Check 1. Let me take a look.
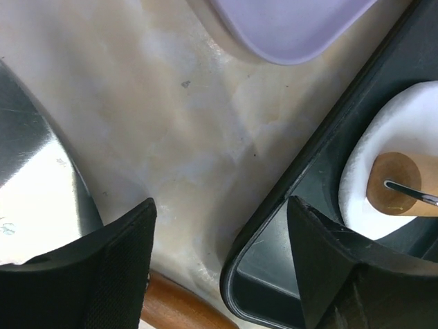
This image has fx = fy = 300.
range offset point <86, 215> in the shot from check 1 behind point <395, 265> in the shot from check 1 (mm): 61
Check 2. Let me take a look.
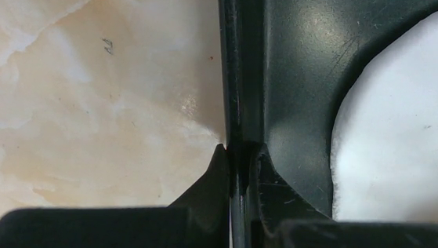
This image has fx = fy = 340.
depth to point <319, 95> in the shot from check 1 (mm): 171
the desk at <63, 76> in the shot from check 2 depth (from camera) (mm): 147
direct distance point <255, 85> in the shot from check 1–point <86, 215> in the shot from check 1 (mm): 103
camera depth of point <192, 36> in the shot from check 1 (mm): 132
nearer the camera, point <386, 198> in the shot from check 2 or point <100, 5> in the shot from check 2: point <100, 5> in the shot from check 2
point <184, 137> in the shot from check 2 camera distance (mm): 158
